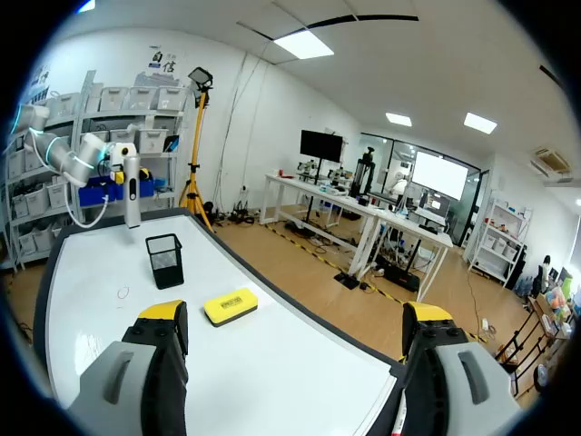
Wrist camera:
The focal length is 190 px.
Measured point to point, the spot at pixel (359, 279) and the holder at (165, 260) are 1.90 m apart.
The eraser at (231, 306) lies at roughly 0.33 m from the camera.
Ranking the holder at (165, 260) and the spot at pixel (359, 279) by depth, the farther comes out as the spot at pixel (359, 279).
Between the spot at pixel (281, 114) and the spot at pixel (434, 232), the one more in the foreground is the spot at pixel (434, 232).
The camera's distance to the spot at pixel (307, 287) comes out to 1.67 m.
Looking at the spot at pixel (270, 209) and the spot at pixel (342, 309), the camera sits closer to the spot at pixel (342, 309).
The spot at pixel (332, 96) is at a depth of 3.57 m.
